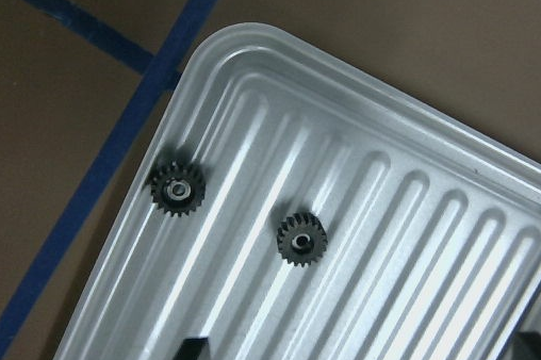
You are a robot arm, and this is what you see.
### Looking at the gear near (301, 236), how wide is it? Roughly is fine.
0.02 m

